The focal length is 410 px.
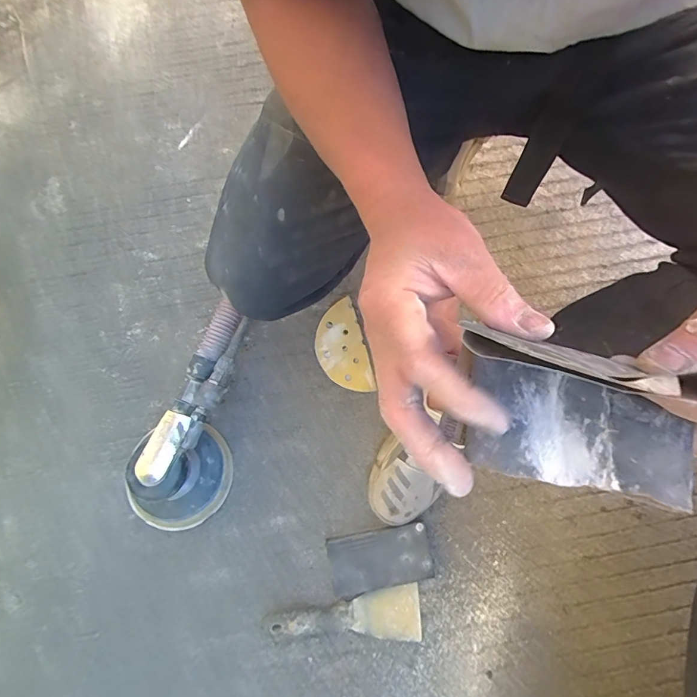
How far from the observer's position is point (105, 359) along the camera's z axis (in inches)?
23.34

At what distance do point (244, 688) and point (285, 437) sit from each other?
12.08 inches

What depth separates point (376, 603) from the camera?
522 millimetres

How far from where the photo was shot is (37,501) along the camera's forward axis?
55.0 centimetres

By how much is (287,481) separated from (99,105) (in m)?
0.715

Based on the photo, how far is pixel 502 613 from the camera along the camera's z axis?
0.529 meters

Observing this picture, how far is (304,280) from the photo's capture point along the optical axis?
438 millimetres

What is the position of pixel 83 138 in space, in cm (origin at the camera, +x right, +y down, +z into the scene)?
(-44.9, -35.5, 68.9)

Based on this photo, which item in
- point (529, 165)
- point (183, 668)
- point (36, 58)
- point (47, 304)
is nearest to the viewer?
point (529, 165)

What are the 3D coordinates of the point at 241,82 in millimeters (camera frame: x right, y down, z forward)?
(-189, -469, 720)

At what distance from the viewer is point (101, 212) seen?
0.642m

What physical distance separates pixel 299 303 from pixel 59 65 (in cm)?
69.1

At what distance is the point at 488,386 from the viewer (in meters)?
0.199

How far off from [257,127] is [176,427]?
35.4 cm

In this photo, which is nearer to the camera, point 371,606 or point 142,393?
point 371,606

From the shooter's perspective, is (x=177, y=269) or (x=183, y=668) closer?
(x=183, y=668)

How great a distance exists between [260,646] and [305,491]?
0.193 m

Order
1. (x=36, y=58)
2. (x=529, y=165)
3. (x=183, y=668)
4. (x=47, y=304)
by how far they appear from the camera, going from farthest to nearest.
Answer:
(x=36, y=58), (x=47, y=304), (x=183, y=668), (x=529, y=165)

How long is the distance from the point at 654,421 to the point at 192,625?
0.577m

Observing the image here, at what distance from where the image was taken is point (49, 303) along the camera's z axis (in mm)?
603

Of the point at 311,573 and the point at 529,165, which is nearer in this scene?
the point at 529,165

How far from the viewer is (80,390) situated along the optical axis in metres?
0.582

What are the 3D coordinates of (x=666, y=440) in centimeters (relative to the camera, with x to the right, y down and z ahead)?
(13.3, 3.9, 17.1)
